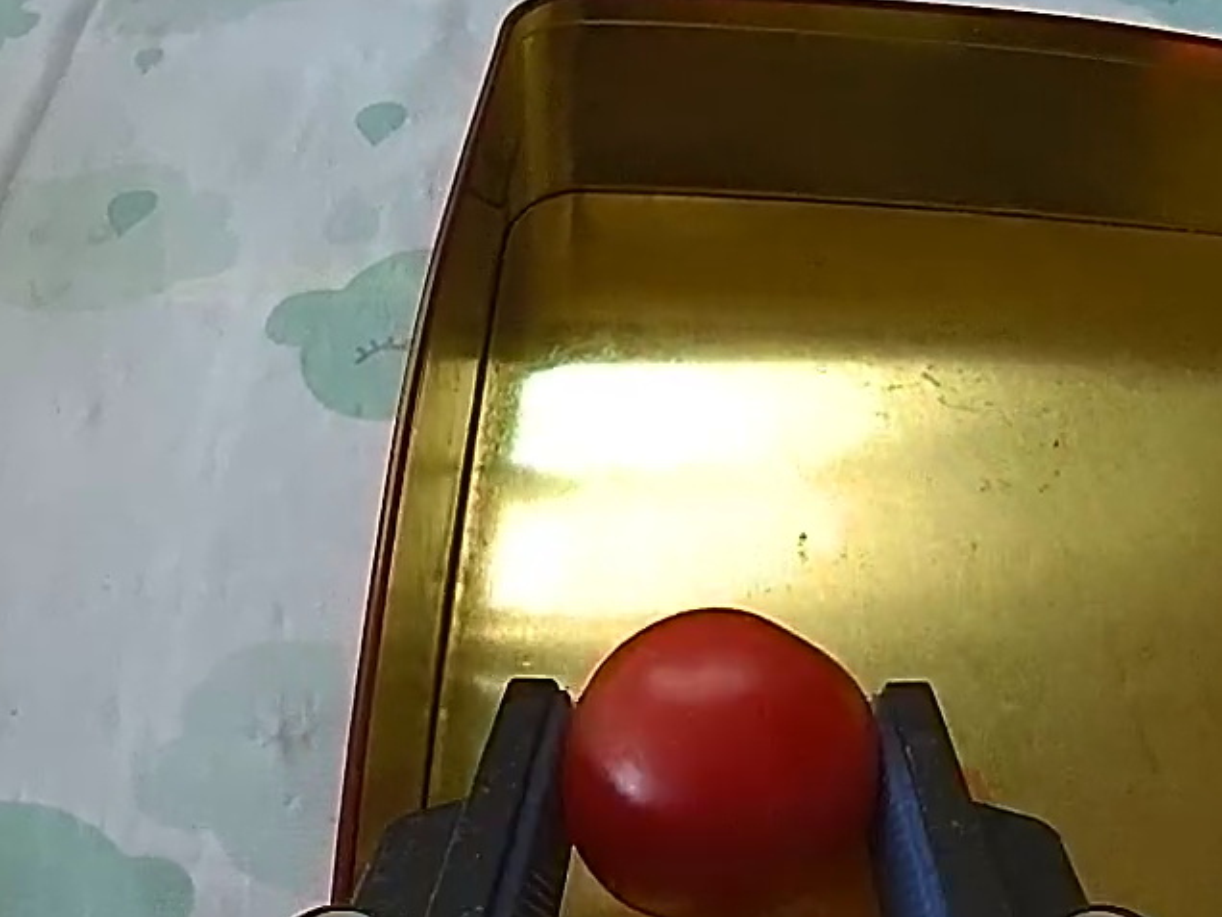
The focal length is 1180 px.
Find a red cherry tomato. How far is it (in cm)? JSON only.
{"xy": [723, 750], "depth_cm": 10.2}
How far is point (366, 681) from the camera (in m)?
0.116
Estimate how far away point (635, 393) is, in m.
0.203
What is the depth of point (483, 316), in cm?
19.6
